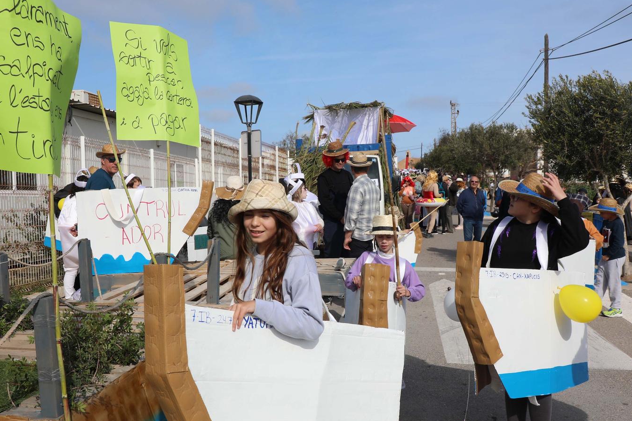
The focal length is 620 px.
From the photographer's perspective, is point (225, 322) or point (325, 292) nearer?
point (225, 322)

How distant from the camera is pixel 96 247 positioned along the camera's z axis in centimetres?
654

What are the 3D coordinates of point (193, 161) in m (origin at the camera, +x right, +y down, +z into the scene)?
(-3.04, -1.20, 15.49)

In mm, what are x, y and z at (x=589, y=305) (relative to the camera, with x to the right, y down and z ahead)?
(1548, 537, 3496)

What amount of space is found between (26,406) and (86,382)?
0.33m

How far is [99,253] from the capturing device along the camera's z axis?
657 cm

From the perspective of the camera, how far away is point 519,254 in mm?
3716

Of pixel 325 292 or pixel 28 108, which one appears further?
pixel 325 292

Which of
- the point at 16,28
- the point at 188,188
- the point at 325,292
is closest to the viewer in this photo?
the point at 16,28

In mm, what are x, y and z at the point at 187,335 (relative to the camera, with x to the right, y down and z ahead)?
(-467, 453, 2221)

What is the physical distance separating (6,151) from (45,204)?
352 inches

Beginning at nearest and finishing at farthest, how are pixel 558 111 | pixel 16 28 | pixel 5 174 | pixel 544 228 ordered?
pixel 16 28, pixel 544 228, pixel 5 174, pixel 558 111

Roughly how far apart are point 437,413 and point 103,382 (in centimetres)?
269

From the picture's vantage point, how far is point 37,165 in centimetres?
310

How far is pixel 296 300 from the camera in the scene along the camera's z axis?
8.15 feet

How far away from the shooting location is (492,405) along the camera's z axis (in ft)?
16.2

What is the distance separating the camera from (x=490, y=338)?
3412mm

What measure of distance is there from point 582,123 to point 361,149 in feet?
31.2

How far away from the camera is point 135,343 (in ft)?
11.7

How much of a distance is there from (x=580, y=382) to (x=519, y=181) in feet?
4.16

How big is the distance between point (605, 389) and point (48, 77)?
4.99 m

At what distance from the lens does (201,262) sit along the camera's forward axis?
7.08 meters

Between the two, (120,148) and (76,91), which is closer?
(120,148)
